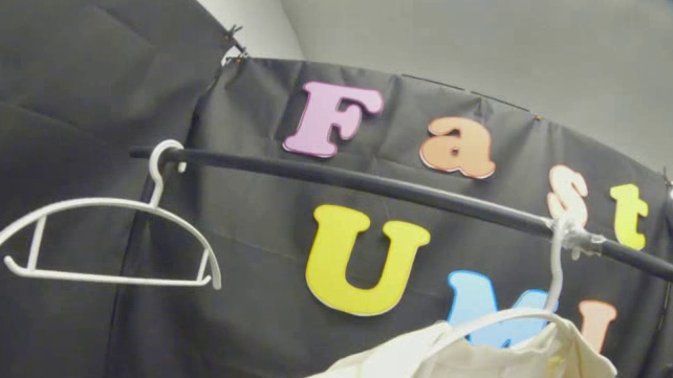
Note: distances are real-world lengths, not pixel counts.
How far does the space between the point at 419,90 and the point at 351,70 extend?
0.891ft

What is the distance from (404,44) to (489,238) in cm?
203.1

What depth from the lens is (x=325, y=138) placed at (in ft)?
3.657

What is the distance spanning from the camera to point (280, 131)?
45.40 inches

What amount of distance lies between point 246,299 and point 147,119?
2.396 feet

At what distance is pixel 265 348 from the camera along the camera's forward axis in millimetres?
826

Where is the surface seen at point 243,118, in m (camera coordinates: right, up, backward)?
(-0.329, 0.305, -1.184)

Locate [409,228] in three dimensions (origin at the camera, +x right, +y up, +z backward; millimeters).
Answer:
(210, -123, -939)

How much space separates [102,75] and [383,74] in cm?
96.9

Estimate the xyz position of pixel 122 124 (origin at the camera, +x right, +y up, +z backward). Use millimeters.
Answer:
(-629, 263, -857)

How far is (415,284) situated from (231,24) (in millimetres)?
1597

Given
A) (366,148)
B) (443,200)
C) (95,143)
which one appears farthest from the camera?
(366,148)

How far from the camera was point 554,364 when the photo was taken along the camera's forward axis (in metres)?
0.200

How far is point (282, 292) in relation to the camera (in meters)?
0.894

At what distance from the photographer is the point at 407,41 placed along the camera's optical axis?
7.587 feet

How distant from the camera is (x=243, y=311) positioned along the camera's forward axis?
34.28 inches

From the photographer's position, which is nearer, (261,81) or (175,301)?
(175,301)

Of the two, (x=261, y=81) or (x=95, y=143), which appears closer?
(x=95, y=143)

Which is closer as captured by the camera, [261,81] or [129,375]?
[129,375]

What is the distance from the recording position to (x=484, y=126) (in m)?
1.117

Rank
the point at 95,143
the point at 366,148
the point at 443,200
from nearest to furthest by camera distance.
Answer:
the point at 443,200 < the point at 95,143 < the point at 366,148

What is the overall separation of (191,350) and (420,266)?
29.23 inches

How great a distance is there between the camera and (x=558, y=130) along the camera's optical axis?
1.099 meters
